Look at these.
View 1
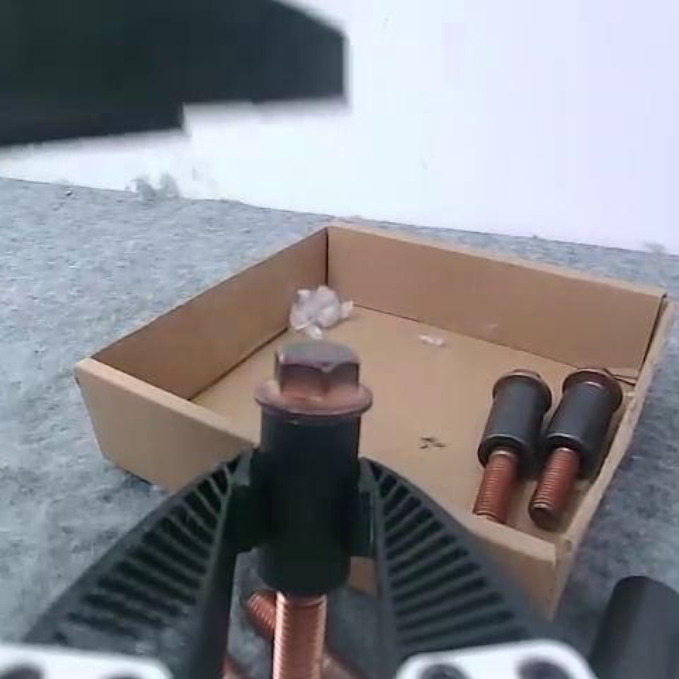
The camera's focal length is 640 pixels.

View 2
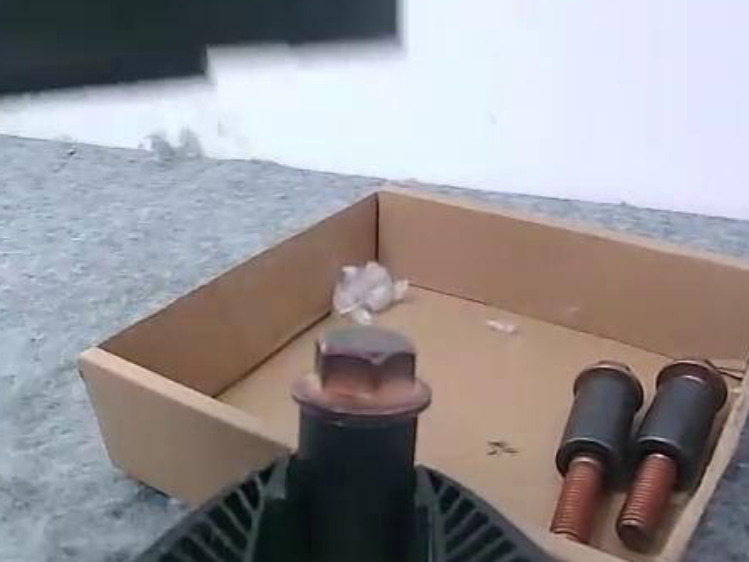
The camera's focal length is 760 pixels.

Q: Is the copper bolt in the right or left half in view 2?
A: right
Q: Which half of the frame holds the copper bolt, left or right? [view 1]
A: right
